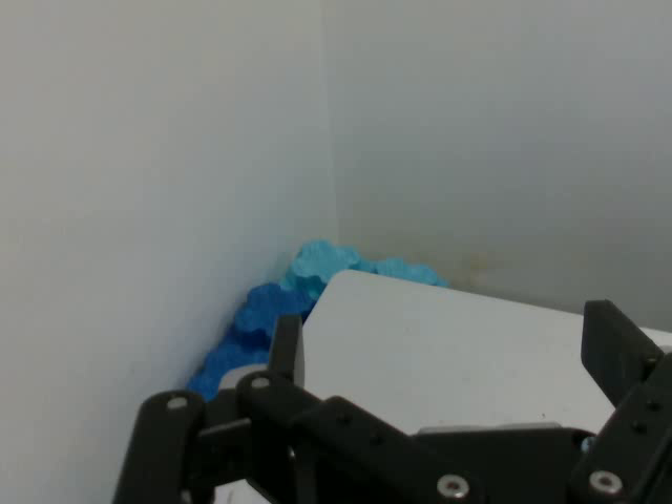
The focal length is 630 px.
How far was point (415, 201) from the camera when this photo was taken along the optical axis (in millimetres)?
1306

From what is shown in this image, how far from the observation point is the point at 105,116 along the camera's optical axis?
28.29 inches

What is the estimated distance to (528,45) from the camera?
105.0cm

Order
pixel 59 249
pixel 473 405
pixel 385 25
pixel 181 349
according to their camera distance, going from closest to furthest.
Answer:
pixel 59 249
pixel 473 405
pixel 181 349
pixel 385 25

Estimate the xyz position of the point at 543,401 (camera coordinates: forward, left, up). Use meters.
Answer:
(0.866, -0.280, -0.204)

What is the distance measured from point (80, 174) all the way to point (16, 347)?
19.5 centimetres

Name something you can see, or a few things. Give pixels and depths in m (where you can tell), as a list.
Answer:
- white worktop (441,336): 0.966 m
- blue foam blocks (272,315)

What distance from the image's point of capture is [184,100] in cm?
83.9

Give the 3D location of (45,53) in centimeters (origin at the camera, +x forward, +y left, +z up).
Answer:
(62.8, 28.5, 19.4)

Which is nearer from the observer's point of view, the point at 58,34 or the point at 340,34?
the point at 58,34

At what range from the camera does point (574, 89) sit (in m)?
1.07

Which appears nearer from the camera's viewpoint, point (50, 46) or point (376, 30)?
point (50, 46)

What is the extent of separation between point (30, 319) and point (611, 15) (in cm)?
91.3

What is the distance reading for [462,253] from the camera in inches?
52.95

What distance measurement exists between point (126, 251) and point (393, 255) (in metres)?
0.73

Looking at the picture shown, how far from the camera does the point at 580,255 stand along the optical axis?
1247mm

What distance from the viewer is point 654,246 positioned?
1.18 metres

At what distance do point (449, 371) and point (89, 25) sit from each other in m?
0.64
